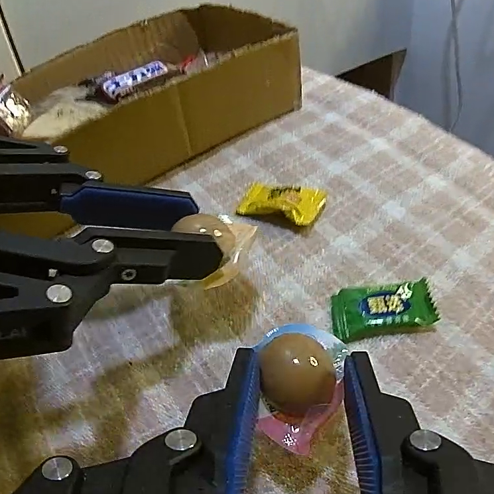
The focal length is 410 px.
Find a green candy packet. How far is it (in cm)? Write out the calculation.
Pixel: (366, 311)
Edges: (331, 318), (432, 298)
Size in the image = √((432 − 331)² + (318 − 298)²) = 103 px
Physical size ≈ 4.6 cm
Distance from the camera = focal length × physical size / size in the image = 410 × 4.6 / 103 = 18.3 cm
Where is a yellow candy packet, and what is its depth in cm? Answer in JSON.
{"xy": [300, 203], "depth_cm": 21.6}
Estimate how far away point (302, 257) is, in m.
0.205
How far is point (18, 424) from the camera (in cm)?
14.6
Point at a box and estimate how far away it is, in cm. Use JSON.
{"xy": [160, 128], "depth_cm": 23.0}
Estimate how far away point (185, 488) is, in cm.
6.7
